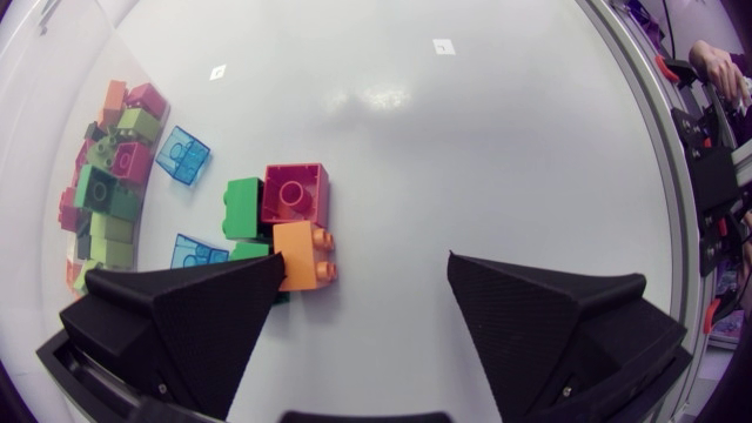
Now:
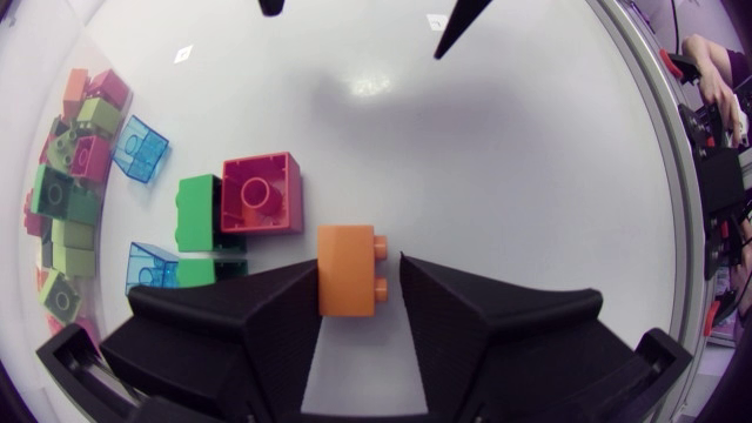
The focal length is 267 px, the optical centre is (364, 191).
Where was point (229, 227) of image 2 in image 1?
[268, 219]
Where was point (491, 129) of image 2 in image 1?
[493, 139]
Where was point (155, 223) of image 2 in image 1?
[196, 219]
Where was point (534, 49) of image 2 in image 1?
[534, 64]
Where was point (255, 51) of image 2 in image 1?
[286, 71]
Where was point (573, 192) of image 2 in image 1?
[569, 193]
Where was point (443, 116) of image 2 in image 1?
[450, 129]
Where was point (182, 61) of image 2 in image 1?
[217, 79]
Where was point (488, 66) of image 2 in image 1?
[491, 82]
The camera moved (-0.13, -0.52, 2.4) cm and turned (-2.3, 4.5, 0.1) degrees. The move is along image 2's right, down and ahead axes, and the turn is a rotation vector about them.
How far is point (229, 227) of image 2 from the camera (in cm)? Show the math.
Same point in image 1: (268, 219)
Lens distortion: too large to triangulate
Estimated depth: about 10.1 cm
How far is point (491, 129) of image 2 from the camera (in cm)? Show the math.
Same point in image 1: (493, 139)
Lens distortion: too large to triangulate
Estimated depth: about 13.1 cm
